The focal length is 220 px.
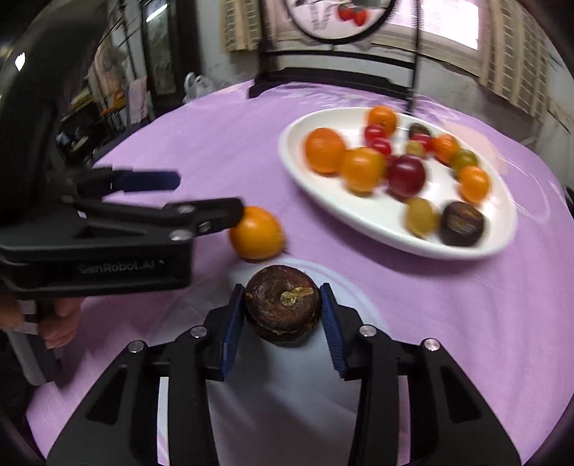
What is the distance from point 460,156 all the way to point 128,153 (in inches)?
18.45

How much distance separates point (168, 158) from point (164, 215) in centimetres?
23.2

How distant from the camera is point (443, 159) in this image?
0.668ft

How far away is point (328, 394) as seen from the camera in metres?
0.092

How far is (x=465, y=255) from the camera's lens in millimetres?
96

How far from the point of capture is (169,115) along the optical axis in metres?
0.366

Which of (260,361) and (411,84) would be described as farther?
(411,84)

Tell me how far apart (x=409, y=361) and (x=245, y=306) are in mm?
81

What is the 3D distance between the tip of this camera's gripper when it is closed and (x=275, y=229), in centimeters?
4.2

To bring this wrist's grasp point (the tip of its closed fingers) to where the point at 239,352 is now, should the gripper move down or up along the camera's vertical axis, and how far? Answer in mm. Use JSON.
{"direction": "down", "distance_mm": 30}

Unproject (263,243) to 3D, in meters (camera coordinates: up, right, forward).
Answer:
(-0.006, -0.013, 0.133)

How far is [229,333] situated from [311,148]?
0.508ft

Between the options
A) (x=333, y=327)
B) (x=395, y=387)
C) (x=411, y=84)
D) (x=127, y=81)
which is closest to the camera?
(x=395, y=387)

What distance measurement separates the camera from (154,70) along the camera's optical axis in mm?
1098

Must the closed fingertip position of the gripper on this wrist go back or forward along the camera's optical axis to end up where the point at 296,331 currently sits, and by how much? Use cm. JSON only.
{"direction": "back", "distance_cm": 3.2}

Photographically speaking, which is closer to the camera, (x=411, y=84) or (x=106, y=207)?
(x=106, y=207)

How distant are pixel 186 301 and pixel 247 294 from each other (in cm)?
5.5

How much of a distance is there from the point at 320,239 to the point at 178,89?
5.125 ft

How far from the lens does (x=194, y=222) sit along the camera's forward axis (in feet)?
0.289

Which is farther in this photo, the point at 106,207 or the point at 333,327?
the point at 333,327

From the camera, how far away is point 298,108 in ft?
1.045

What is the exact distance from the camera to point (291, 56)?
0.868 m

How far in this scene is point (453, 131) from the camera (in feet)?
0.860

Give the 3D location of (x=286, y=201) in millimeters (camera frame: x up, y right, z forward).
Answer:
(27, 1, 182)

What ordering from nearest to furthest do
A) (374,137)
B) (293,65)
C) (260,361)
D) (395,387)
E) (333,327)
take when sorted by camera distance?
(395,387)
(333,327)
(260,361)
(374,137)
(293,65)

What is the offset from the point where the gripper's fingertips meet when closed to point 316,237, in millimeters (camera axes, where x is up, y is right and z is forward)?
(35, 22, 29)

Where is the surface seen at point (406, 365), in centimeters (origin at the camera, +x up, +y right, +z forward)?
(-4.8, 4.5, 6.2)
